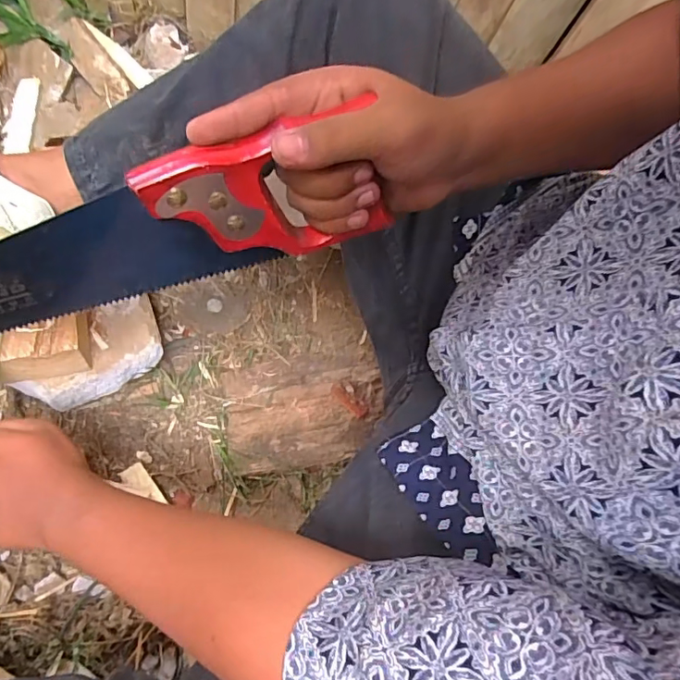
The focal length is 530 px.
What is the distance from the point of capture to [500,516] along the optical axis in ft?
1.067

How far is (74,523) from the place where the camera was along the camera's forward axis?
328 mm

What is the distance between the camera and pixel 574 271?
0.323m

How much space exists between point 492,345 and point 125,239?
222 mm

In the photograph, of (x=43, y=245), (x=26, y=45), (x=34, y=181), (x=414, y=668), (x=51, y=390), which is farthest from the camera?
(x=26, y=45)

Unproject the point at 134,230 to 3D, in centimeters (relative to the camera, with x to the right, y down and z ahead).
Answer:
(-12.2, -6.3, 28.9)

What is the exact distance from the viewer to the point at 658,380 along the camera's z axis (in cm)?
24.7

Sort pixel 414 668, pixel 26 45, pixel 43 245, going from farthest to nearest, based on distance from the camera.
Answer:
pixel 26 45, pixel 43 245, pixel 414 668

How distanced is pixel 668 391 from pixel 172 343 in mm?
523

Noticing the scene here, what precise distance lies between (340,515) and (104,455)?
1.128 feet

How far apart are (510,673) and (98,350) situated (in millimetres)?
473

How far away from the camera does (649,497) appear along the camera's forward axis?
0.797 ft

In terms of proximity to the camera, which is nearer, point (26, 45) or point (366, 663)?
point (366, 663)

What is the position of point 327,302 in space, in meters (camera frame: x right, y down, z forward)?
(-0.027, -0.053, 0.745)

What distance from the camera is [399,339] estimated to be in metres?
0.455

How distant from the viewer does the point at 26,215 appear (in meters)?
0.419

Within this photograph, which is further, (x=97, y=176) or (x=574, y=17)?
(x=574, y=17)

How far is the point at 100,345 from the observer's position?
1.730 ft

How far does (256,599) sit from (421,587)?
8.1cm

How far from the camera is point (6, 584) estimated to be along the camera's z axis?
0.488 meters

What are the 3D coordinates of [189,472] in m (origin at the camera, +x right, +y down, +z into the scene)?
(-0.181, 0.155, 0.591)

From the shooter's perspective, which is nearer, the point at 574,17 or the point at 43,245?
the point at 43,245

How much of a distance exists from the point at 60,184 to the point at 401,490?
0.405 m
